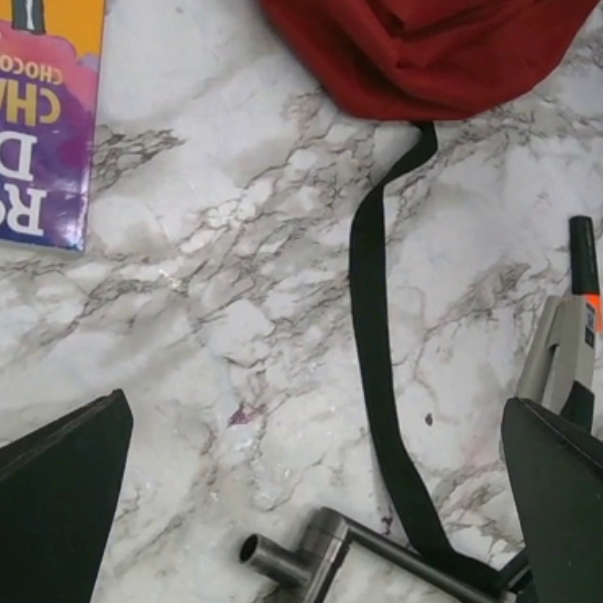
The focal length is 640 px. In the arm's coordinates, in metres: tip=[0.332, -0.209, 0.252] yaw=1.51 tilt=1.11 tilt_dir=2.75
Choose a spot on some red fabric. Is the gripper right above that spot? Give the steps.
Red fabric: at (420, 26)
Where the gripper would land: (90, 415)
Offset right in the image: about 0.185 m
Offset up in the image: about 0.260 m
Image right, in the arm's axes = (cos(yaw), sin(yaw)) = (cos(1.51), sin(1.51)) = (0.061, 0.998)
Image up, in the arm's axes = (-sin(yaw), cos(yaw)) = (-0.998, 0.061)
Move = offset right * image right + offset up * image up = 0.185 * (0.061, 0.998) + 0.260 * (-0.998, 0.061) = (-0.248, 0.200) m
Target = tip + move = (0.332, -0.209) + (-0.248, 0.200) = (0.084, -0.009) m
Length of the move = sqrt((-0.248)^2 + 0.200^2) = 0.319 m
Lined up (within 0.02 m)? 0.319 >= 0.02, so no
